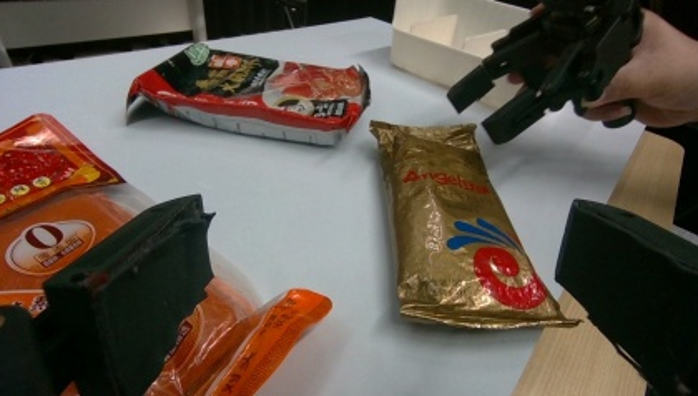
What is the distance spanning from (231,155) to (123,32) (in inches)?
65.32

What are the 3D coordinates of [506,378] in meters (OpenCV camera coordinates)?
(0.076, 0.088, 0.174)

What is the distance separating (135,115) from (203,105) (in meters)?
0.07

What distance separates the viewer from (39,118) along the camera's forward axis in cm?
24.5

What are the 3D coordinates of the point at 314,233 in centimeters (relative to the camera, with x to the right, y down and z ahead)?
(-2.2, 2.3, 23.2)

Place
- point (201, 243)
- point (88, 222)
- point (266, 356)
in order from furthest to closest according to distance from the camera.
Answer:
point (88, 222)
point (266, 356)
point (201, 243)

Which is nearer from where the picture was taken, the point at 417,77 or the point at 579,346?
the point at 579,346

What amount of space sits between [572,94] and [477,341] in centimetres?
17.7

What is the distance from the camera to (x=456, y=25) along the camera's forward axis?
0.53m

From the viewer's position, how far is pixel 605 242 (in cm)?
7.4

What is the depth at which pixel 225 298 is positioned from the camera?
0.17 metres

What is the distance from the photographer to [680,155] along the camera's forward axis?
17.72 inches

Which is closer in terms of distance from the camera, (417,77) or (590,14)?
(590,14)

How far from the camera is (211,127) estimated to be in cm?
31.1

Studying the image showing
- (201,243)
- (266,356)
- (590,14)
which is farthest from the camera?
(590,14)

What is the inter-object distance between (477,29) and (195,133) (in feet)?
1.39

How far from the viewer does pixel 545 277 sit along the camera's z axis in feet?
0.76

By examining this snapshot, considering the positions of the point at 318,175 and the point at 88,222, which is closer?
the point at 88,222

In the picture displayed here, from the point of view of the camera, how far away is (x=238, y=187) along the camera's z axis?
25.7 centimetres

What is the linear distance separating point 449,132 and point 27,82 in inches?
15.34

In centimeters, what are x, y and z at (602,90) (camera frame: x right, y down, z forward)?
(17.1, -7.2, 24.1)

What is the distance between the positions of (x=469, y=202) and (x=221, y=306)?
6.32 inches

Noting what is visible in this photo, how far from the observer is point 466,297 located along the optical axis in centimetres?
18.1
